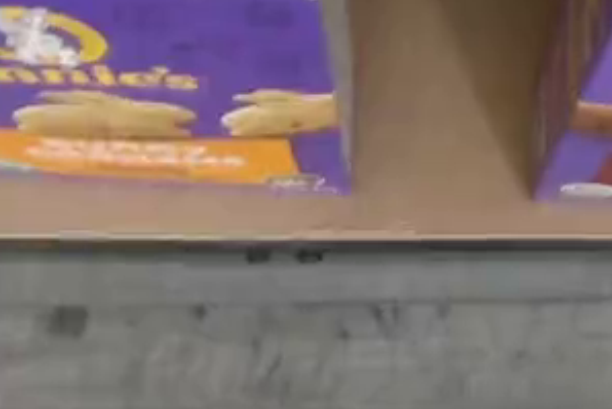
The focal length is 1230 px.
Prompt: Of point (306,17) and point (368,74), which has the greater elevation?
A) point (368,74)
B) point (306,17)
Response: B

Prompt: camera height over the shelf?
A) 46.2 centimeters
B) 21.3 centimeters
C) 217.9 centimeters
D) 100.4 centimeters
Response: A

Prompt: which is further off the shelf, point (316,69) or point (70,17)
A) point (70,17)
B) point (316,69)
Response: A

